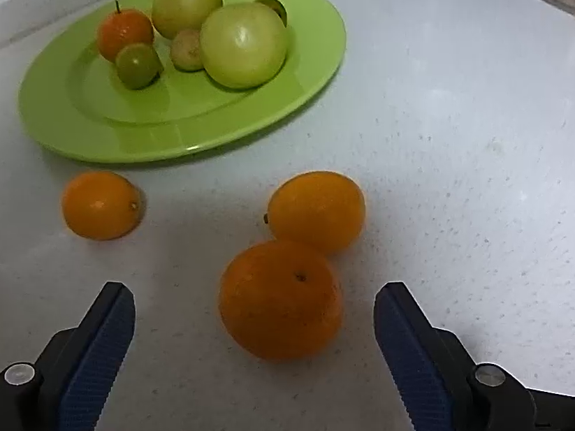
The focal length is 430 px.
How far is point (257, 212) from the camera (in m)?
0.191
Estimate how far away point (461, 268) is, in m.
0.158
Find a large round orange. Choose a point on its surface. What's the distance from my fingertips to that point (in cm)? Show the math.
Where the fingertips would meet: pixel (258, 288), depth ≈ 12.9 cm
Large round orange: pixel (281, 294), depth ≈ 12.6 cm
Forward = object depth − fingertip depth = 12.6 − 12.9 = -0.3 cm
Right of the fingertips ≈ 0.7 cm
Down from the fingertips ≈ 0.1 cm
Distance = √(forward² + right² + down²) = √((-0.3)² + 0.7² + 0.1²) = 0.8 cm
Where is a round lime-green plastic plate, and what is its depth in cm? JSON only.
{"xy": [75, 108], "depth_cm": 24.8}
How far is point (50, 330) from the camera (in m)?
0.159
